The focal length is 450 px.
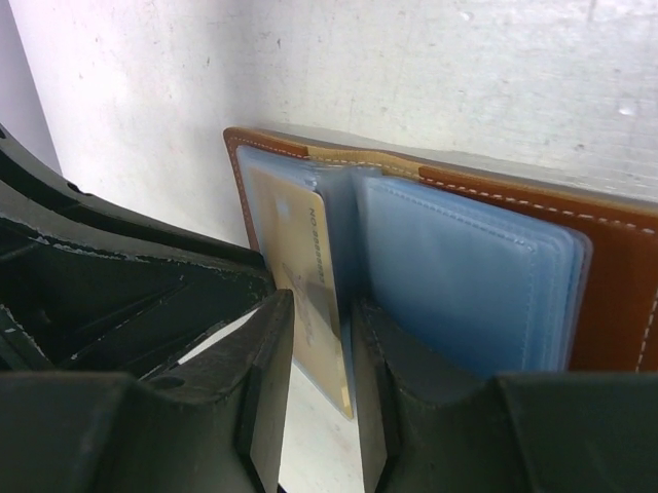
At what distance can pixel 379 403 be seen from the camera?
0.251 feet

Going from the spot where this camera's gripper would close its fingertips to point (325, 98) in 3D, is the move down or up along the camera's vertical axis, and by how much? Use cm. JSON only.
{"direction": "up", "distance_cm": 6.5}

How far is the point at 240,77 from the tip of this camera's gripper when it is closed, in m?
0.10

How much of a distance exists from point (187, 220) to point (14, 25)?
0.46 meters

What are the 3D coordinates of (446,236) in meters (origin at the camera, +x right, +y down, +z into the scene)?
(0.028, -0.002, 0.105)

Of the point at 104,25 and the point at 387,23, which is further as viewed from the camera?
the point at 104,25

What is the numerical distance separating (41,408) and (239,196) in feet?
0.59

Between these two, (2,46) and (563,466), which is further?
(2,46)

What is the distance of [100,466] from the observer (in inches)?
1.23

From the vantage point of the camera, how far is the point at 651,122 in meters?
0.08

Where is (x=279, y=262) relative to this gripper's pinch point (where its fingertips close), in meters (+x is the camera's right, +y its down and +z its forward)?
(-0.016, -0.012, 0.022)

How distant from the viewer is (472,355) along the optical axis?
110 millimetres

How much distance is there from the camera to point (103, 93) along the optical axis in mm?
324

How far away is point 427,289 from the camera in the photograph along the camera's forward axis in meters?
0.12

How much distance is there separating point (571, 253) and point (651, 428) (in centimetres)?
6.0

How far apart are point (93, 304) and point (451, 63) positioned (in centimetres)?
13.5

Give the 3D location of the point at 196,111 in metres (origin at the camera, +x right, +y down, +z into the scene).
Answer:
(-0.063, -0.065, 0.214)

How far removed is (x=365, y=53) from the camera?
0.12 metres

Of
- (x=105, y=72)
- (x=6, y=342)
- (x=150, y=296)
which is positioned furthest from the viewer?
(x=105, y=72)

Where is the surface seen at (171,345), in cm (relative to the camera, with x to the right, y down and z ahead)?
(-6.0, 3.8, 16.9)

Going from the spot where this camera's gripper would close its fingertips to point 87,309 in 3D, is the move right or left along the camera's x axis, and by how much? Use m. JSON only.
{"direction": "left", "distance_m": 0.079}

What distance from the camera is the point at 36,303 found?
14.1 cm

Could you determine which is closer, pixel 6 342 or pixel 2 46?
pixel 6 342

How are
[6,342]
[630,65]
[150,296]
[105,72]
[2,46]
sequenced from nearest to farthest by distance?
[630,65]
[6,342]
[150,296]
[105,72]
[2,46]

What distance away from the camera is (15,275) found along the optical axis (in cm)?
13.5

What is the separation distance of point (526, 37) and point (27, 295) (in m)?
0.15

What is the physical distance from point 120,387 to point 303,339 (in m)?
0.14
